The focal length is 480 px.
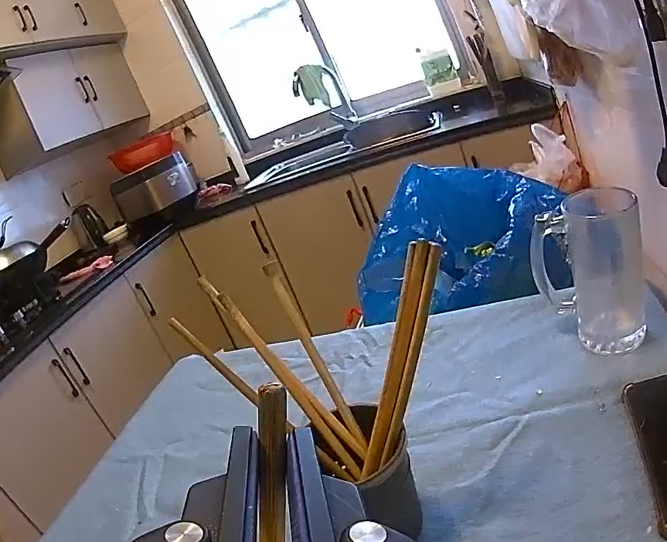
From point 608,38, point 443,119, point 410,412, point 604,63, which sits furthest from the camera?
point 443,119

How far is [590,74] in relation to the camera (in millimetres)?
820

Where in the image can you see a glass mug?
(600, 270)

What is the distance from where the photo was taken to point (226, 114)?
2168 millimetres

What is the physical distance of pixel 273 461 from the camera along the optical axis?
110 mm

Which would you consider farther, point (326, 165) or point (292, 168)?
point (292, 168)

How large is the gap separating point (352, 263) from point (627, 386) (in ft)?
4.313

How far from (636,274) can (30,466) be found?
1284 millimetres

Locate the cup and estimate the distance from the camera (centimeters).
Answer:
(388, 493), 28.4 centimeters

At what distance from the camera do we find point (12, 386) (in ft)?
3.171

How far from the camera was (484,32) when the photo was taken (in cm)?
158.3

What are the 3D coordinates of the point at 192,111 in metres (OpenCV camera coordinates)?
(-0.647, -0.769, 2.098)

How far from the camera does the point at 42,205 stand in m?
1.751

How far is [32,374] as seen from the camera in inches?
40.65

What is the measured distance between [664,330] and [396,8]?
1.825 m

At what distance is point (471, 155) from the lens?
4.595 ft

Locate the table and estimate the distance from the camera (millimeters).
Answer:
(543, 440), 361 millimeters

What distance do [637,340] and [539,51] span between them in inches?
28.08

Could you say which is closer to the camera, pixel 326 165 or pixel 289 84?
pixel 326 165

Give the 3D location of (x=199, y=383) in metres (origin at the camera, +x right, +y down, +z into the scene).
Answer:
(-0.191, 0.162, 0.649)
